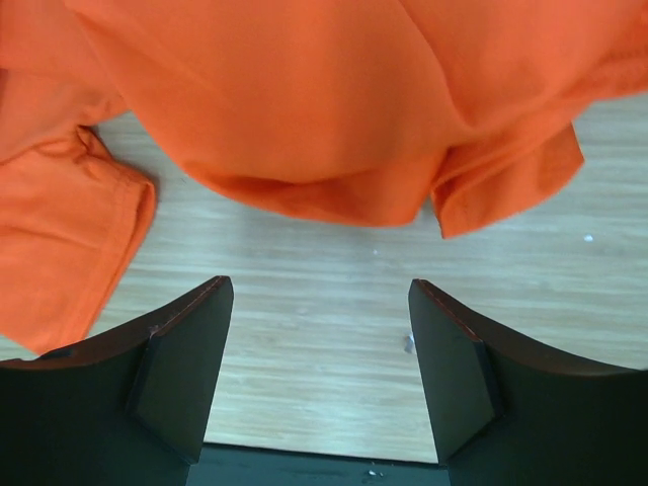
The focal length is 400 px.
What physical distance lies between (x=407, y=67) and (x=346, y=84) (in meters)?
0.027

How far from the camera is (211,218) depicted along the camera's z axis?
224 mm

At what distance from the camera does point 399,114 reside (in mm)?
177

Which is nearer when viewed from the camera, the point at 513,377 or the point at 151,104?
the point at 513,377

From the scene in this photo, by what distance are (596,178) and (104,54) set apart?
247 millimetres

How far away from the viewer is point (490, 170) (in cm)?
18.8

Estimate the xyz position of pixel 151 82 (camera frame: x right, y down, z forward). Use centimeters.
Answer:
(-8.3, -7.6, 18.7)

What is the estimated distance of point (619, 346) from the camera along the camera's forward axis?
8.83 inches

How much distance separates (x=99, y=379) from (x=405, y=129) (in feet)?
0.507

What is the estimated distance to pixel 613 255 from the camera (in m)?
0.209

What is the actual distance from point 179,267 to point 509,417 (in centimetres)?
20.4

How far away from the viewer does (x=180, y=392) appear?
100mm

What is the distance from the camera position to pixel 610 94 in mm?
183

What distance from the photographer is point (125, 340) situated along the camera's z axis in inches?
3.36

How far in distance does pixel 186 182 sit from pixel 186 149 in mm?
33

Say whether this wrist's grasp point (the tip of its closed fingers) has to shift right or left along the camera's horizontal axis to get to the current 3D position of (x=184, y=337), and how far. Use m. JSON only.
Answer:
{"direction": "left", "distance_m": 0.034}

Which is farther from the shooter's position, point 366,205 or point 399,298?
point 399,298

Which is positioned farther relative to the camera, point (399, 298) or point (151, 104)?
point (399, 298)

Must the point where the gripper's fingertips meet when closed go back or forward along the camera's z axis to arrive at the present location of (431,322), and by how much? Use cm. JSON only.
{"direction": "back", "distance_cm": 2.7}

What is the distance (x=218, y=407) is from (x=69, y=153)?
0.180m

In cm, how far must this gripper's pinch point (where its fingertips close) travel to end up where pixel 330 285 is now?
8.0

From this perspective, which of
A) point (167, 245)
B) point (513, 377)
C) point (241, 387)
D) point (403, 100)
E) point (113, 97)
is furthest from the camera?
point (241, 387)

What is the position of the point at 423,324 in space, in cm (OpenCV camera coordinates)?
(3.3, 2.7, 13.2)

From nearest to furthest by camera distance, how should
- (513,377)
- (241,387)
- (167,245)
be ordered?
(513,377) → (167,245) → (241,387)

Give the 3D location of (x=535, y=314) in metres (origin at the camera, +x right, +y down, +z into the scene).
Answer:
(0.119, 0.041, 0.223)

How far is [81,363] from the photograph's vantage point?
66 mm

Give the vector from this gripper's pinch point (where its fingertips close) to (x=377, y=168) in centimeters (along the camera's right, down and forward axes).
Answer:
(2.8, -5.4, 4.1)
